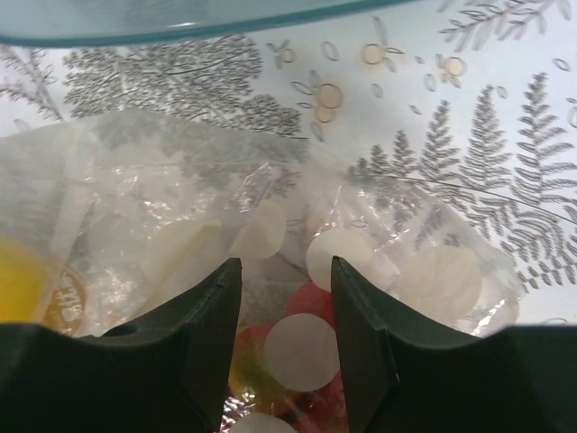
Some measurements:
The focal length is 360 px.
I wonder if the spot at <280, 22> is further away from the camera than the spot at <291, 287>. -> no
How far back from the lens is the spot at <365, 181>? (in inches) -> 6.4 inches
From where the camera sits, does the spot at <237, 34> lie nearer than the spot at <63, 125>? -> yes
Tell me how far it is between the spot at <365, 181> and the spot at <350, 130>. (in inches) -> 1.0 inches
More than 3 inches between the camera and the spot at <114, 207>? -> yes
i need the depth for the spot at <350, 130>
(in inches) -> 6.2 inches
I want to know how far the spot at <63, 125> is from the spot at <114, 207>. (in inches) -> 1.8 inches
